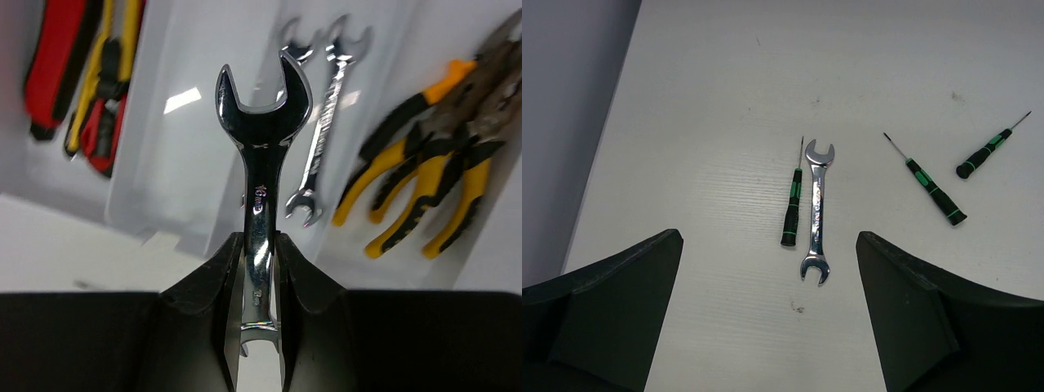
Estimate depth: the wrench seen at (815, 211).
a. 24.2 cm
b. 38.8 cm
b. 38.8 cm
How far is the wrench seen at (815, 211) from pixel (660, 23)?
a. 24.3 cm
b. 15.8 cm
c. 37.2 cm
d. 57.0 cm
c. 37.2 cm
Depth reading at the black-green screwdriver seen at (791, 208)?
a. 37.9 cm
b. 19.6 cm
a. 37.9 cm
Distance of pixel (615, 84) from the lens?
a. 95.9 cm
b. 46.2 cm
b. 46.2 cm
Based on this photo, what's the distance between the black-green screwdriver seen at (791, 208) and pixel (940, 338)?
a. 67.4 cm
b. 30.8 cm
b. 30.8 cm
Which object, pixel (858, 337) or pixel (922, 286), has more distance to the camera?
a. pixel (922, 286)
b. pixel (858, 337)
b. pixel (858, 337)
